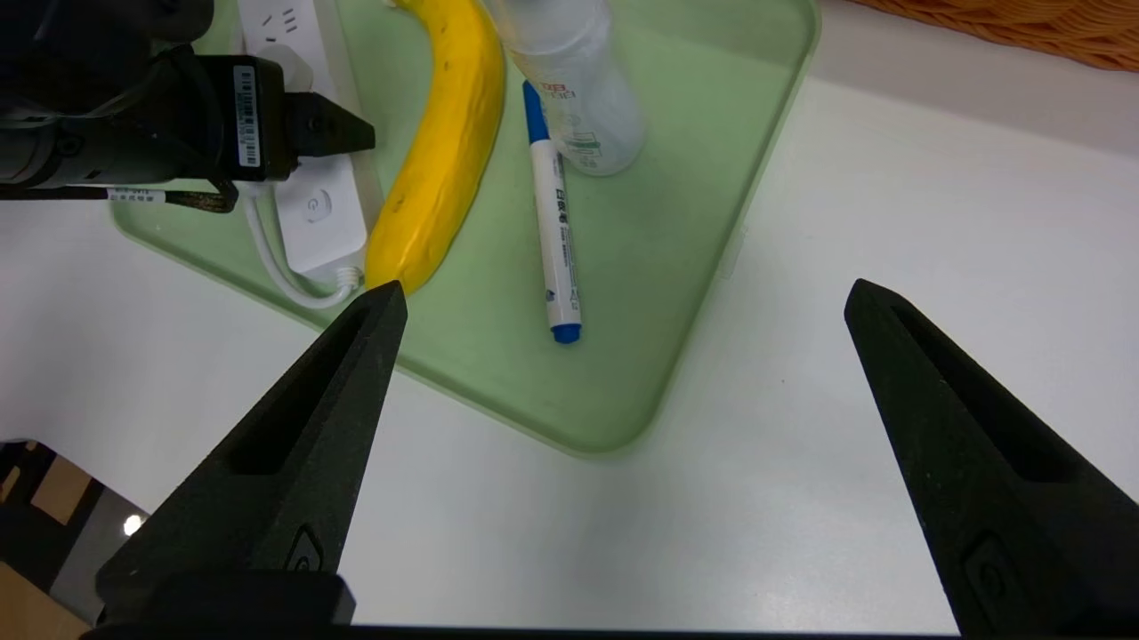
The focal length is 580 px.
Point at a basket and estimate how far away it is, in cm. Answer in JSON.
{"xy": [1081, 29], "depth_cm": 24.7}
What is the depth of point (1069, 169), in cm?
26.3
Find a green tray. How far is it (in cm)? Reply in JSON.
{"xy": [714, 54], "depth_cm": 30.7}
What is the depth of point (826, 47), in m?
0.298
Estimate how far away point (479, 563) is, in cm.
29.1
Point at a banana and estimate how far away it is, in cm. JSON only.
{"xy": [429, 201], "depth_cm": 29.1}
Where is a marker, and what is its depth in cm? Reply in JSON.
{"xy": [563, 305], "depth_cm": 28.6}
